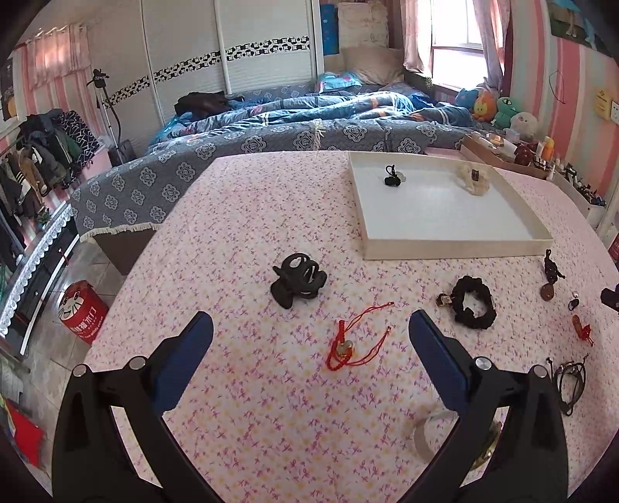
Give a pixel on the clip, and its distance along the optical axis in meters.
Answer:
[298,279], 0.223 meters

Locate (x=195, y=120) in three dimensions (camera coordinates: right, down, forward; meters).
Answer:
(-0.990, -1.106, 1.707)

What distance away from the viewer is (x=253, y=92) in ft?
6.81

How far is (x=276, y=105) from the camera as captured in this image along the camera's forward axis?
4.506ft

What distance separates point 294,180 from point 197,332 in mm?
360

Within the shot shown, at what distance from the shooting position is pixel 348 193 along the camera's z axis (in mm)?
375

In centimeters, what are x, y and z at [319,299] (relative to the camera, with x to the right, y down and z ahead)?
(1.0, 5.4, 24.0)

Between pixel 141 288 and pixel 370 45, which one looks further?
pixel 370 45

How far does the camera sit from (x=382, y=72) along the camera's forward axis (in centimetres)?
187.0

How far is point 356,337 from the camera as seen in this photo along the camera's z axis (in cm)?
20.7

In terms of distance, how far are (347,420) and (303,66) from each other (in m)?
2.79

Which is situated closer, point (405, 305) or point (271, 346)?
point (271, 346)

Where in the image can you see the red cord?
[341,330]

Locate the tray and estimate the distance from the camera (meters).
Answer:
(457, 254), 0.257 meters

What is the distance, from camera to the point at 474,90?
103.3 cm

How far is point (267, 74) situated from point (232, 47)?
1.765ft

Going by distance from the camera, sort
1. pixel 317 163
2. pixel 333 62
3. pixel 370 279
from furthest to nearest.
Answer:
pixel 333 62, pixel 317 163, pixel 370 279

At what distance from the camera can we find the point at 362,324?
21.6 cm

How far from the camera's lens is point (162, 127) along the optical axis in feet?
7.60

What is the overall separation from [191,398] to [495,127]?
5.140 feet
